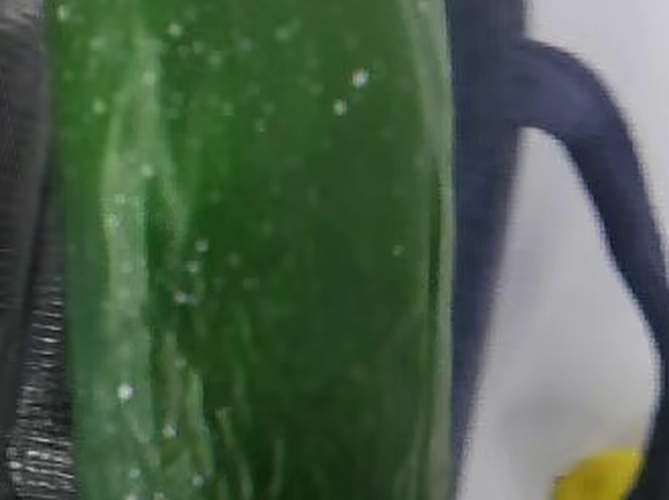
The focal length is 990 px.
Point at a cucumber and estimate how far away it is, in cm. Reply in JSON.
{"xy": [260, 326], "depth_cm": 9.1}
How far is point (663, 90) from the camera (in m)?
0.31
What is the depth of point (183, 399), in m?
0.09
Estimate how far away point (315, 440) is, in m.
0.09
